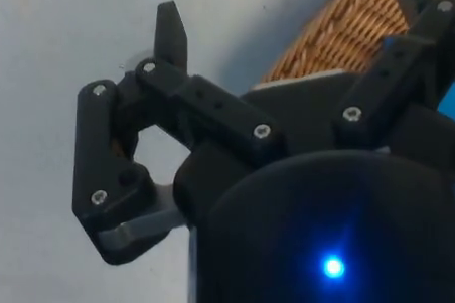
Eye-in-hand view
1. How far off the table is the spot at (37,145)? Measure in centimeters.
It's 0.0 cm up.
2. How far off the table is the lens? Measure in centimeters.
It's 37.5 cm up.
